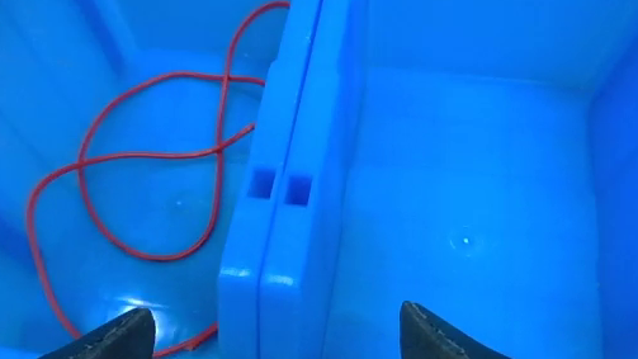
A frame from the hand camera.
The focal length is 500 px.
| the blue bin @ (491, 164) fingertip range | 18.4 cm. |
